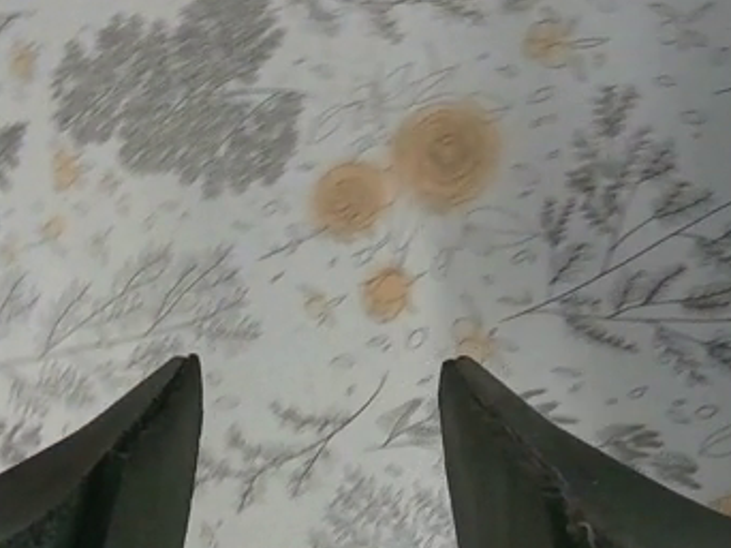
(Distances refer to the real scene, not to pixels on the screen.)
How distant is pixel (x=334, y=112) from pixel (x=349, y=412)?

115 mm.

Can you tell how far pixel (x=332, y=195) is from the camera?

322 mm.

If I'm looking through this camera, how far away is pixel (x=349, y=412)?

319 mm.

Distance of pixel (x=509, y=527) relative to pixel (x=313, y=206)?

236 mm.

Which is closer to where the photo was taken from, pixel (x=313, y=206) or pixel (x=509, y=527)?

Pixel (x=509, y=527).

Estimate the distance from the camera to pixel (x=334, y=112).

321 mm.

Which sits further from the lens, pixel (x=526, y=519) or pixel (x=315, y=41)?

Pixel (x=315, y=41).

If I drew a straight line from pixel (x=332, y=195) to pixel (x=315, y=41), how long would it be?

61 mm.

